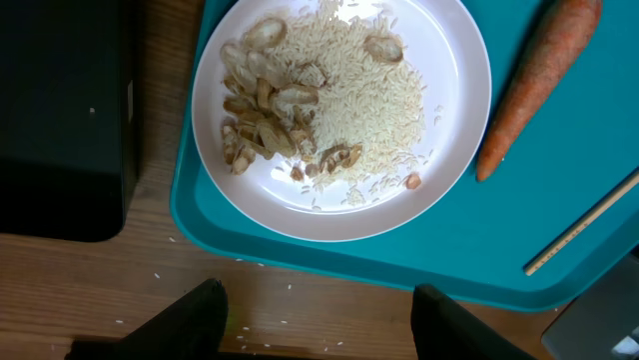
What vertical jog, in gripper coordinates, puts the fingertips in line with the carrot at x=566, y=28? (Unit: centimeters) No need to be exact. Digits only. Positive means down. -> -7
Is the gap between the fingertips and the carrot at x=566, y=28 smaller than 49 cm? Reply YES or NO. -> YES
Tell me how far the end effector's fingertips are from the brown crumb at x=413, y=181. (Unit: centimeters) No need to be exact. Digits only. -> 17
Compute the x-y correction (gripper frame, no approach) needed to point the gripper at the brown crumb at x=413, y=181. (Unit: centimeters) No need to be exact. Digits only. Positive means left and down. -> (-7, 4)
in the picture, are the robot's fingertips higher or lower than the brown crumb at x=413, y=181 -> lower
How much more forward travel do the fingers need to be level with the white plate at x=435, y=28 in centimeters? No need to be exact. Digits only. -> 14
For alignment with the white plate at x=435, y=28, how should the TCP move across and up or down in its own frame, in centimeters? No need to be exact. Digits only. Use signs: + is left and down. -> (-7, -7)
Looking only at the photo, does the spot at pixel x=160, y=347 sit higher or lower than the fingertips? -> lower
